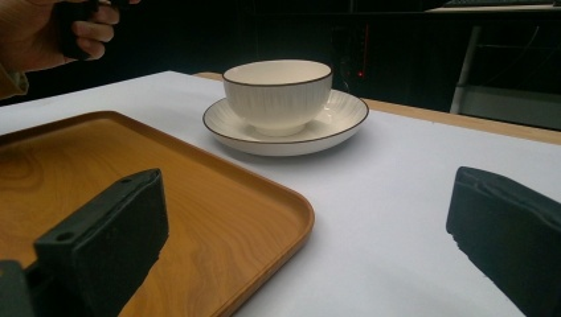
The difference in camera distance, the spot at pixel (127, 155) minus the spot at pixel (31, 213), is 7.9 cm.
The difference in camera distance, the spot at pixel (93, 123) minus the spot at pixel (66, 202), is 15.3 cm.
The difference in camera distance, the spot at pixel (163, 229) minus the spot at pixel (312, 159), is -20.0 cm.
